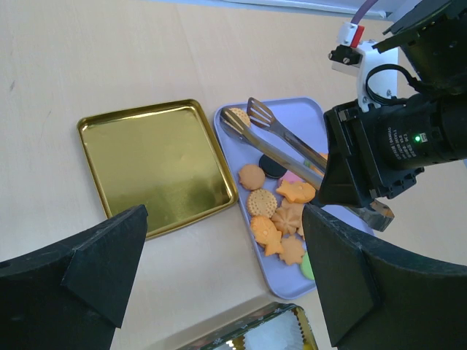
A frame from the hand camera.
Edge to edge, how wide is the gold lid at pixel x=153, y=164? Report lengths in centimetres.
17.7
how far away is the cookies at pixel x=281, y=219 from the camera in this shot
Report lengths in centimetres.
40.7
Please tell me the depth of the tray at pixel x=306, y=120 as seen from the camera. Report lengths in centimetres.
51.7
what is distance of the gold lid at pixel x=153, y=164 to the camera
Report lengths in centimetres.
39.0
